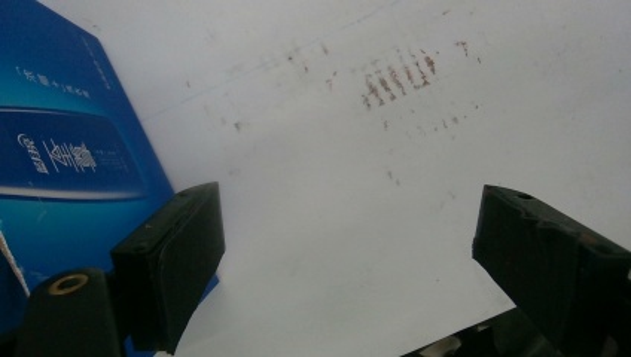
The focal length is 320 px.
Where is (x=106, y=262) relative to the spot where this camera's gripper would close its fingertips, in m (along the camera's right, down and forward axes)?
(-0.124, 0.038, 0.062)

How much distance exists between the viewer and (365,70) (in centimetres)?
28.8

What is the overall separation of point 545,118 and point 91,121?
369mm

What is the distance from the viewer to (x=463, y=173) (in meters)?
0.293

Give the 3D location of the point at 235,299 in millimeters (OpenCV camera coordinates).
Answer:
(-74, 112, 300)

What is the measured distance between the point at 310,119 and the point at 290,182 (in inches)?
2.32

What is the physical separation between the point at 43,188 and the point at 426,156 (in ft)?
0.888

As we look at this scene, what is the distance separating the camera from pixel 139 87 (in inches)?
11.43

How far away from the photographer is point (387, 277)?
298 mm

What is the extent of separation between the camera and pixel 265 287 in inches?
11.77

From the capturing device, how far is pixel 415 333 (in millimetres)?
300

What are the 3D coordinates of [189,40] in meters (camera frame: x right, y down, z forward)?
(-0.113, -0.124, 0.288)

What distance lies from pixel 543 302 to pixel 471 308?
26.3 cm

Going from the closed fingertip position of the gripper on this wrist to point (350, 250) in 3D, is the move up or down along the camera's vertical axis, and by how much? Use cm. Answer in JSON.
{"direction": "down", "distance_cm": 5.8}

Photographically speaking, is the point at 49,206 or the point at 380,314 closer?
the point at 49,206

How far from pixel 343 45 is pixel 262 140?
0.111 m

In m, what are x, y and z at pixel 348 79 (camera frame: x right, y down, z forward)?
(0.030, -0.089, 0.289)

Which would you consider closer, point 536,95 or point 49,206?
point 49,206

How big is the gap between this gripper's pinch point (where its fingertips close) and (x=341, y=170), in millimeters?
181

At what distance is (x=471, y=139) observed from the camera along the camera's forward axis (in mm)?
291

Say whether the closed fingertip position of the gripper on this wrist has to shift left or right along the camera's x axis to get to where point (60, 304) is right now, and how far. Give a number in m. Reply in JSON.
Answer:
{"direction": "left", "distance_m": 0.054}

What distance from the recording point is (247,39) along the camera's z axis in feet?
0.943

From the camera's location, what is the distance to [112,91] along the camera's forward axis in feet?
0.874

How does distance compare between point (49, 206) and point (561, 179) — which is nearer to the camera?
point (49, 206)

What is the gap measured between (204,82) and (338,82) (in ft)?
0.395
